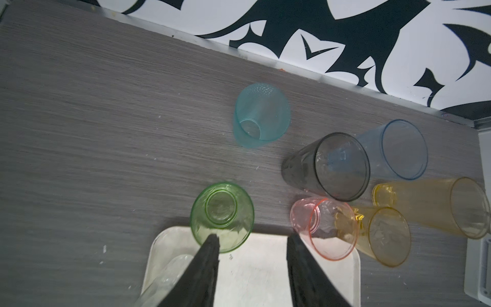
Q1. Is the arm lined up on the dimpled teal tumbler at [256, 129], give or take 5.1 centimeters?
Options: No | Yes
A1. Yes

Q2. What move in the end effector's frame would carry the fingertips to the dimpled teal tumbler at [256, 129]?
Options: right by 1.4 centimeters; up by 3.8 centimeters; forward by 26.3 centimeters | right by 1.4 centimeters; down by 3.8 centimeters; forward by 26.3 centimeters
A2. right by 1.4 centimeters; down by 3.8 centimeters; forward by 26.3 centimeters

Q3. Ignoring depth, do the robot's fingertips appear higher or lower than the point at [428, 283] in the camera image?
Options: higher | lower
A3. higher

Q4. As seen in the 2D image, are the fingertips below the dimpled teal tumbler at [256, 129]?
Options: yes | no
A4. yes

